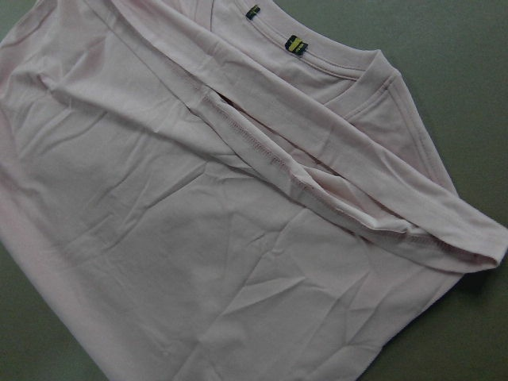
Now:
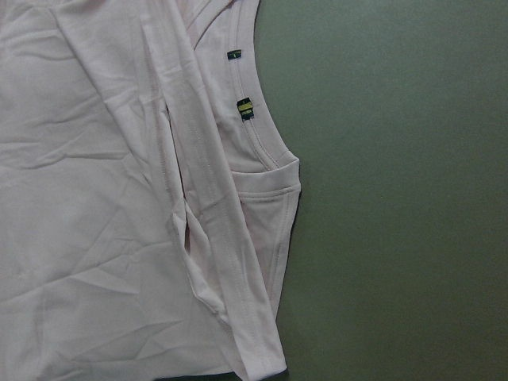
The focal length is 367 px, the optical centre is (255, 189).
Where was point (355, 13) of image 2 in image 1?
out of view
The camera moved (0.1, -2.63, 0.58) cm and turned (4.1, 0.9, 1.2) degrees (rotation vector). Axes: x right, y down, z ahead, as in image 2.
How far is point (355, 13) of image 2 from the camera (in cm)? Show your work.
In image 1: out of view, so can't triangulate
Depth: about 28.8 cm
